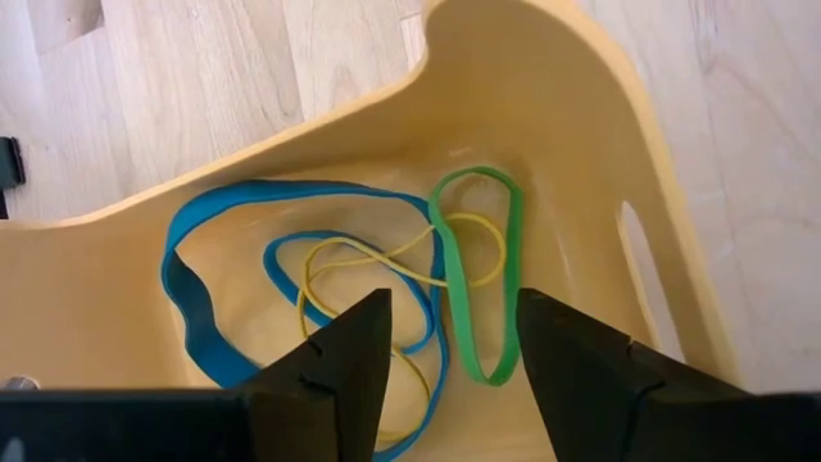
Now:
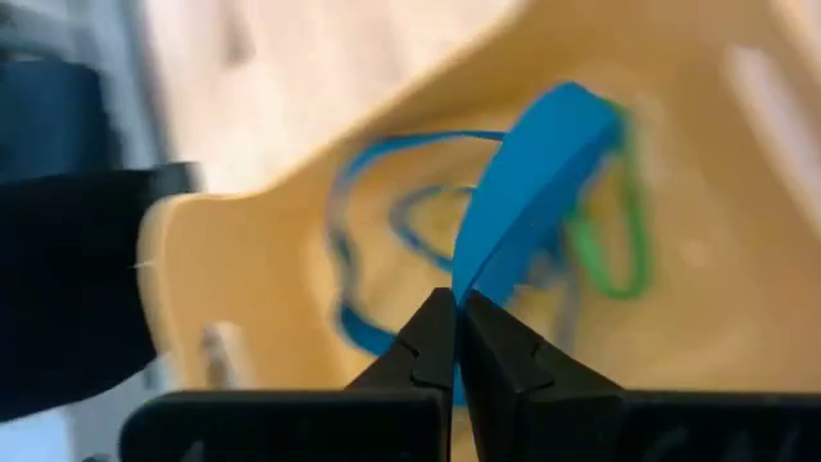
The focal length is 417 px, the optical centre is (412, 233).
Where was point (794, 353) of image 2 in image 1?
hidden
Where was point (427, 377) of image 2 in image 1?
on the gripper
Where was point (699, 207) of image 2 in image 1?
[574, 298]
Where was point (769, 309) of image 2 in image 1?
hidden
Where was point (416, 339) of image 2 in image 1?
on the gripper
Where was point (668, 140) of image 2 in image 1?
[555, 227]
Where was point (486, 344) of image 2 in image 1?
on the gripper
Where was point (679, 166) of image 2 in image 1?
[561, 255]
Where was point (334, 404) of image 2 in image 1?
on the gripper
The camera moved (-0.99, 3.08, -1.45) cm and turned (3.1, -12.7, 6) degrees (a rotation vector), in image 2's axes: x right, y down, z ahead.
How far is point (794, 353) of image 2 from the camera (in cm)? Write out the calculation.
In image 1: hidden, so can't triangulate
Depth ≈ 13.0 cm
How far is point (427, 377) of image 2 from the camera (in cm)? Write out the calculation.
In image 1: it moves with the camera, so can't triangulate
Depth ≈ 6.1 cm
